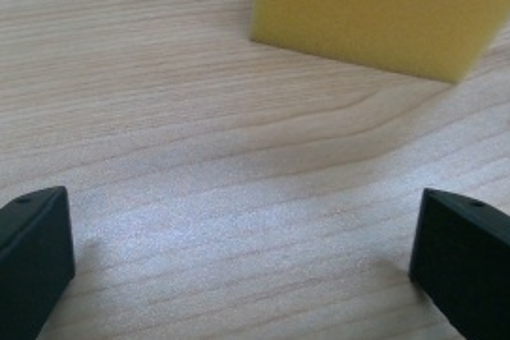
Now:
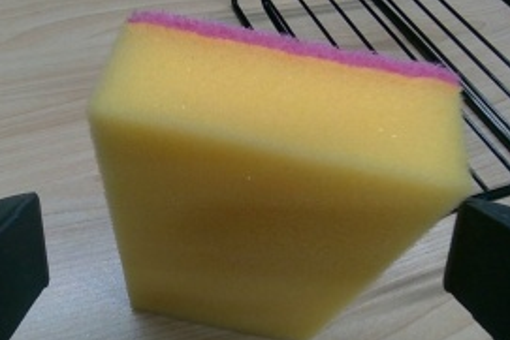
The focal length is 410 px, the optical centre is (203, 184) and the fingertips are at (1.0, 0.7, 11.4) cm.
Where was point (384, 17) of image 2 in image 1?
out of view
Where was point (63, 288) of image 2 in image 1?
[168, 20]
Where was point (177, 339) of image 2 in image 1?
[305, 69]
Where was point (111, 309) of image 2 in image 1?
[226, 40]
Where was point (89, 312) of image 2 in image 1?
[200, 41]
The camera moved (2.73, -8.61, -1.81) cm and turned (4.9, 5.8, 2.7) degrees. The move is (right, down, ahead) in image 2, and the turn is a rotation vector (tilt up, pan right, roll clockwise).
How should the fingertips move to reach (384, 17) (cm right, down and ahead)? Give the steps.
In image 1: out of view, so can't triangulate
Estimated depth ~ 28.8 cm
Right of the camera ~ 12.9 cm
Down from the camera ~ -11.8 cm
From the fingertips = (right, down, depth) - fingertips = (12.9, -11.8, 28.8) - (1.0, 0.7, 11.4) = (11.9, -12.5, 17.4) cm
Between the fingers? no
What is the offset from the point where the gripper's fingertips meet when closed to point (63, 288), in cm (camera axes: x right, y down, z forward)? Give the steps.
In image 1: (168, 20)
Lens distortion: small
Without the rotation = (168, 20) rotated by (-4.9, -5.8, -2.7) degrees = (121, 60)
Shift in y = 60 - 288 = -228 px
Pixels from centre = 60 - 184 = -124 px
Depth = (focal length * move down - pixels from centre * move ahead) / shift = (410 * (-8.61) - (-124) * (-1.81)) / (-228) = (-3530.1 - 224.44) / (-228) = -3754.54 / (-228) = 16.5 cm
Right of the camera = (x - centre x) * depth / focal length = (63 - 203) * 16.5 / 410 = -5.6 cm
Down from the camera = (y - centre y) * depth / focal length = (288 - 184) * 16.5 / 410 = 4.2 cm
From the fingertips = (right, down, depth) - fingertips = (-5.6, 4.2, 16.5) - (1.0, 0.7, 11.4) = (-6.6, 3.5, 5.1) cm
Between the fingers? no
